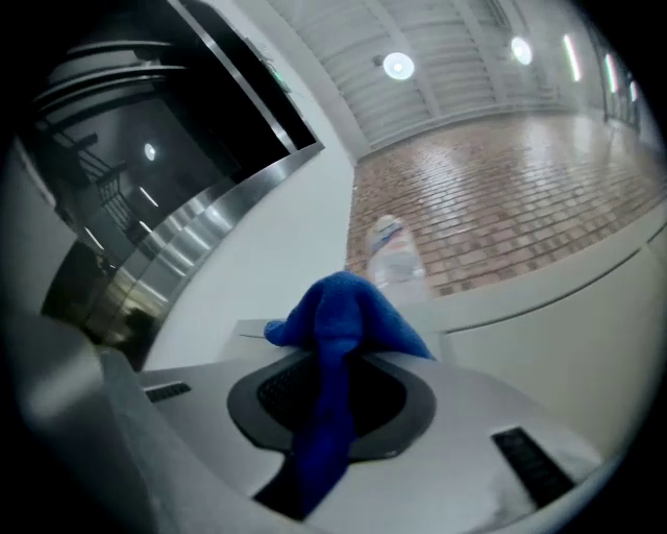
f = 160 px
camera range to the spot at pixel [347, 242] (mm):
1033
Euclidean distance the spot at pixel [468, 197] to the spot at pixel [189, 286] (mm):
1221
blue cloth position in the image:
[339, 356]
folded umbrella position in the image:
folded umbrella not found
